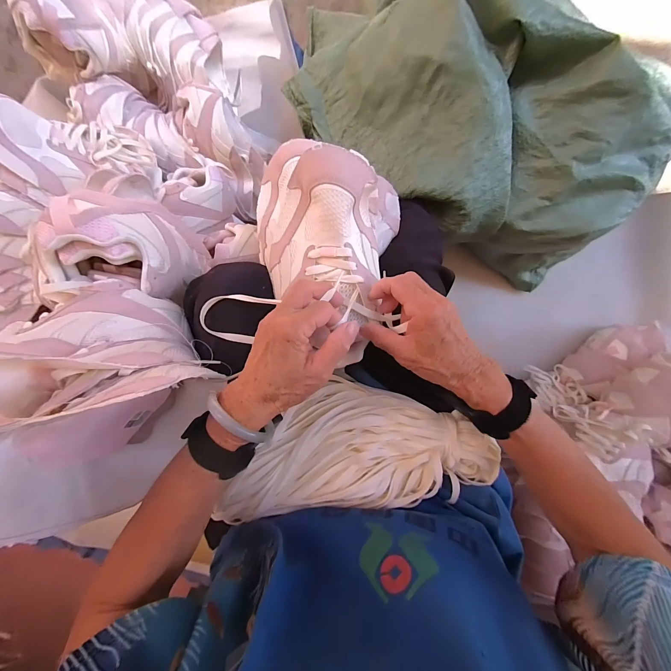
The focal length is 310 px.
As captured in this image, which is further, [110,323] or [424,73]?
[424,73]

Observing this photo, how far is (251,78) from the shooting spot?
2.330 feet

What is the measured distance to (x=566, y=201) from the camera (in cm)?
50.1

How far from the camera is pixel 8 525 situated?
0.222 m

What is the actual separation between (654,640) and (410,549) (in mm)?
160

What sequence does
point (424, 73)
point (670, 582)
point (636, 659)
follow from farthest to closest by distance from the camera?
point (424, 73) > point (670, 582) > point (636, 659)

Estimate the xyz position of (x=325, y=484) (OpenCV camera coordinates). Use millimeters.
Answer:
(-11, 161, 335)

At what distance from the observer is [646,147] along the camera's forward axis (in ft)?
1.522

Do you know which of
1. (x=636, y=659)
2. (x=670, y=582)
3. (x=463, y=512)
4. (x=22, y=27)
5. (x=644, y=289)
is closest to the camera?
(x=636, y=659)

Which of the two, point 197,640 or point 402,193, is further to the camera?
point 402,193

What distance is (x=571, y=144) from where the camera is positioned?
0.453m

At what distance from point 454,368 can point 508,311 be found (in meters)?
0.659

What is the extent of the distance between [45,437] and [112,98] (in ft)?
2.156

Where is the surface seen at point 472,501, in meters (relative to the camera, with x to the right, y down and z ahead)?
(0.163, 0.197, 0.370)

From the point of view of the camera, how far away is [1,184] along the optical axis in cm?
43.5

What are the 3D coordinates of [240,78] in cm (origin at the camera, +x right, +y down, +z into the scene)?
(-21.5, -58.3, 70.5)

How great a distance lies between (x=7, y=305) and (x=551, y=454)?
72.6 cm

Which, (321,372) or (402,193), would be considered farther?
(402,193)

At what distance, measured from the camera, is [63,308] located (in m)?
0.317

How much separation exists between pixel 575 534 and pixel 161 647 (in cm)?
34.3

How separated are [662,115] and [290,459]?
683 mm

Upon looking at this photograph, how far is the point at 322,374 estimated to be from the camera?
259 millimetres

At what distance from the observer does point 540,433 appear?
0.269 metres
